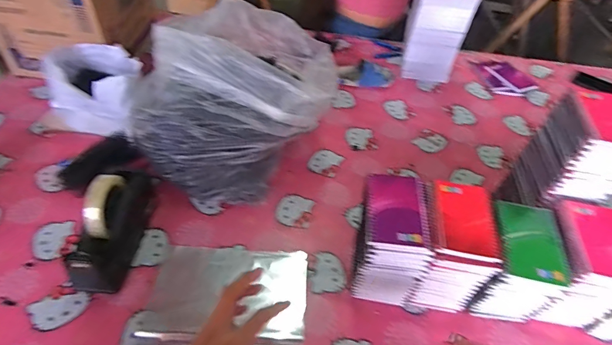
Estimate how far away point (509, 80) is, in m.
1.121
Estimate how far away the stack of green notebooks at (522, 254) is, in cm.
61.7
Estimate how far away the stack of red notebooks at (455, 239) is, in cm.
62.7
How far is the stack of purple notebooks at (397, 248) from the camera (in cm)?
62.6
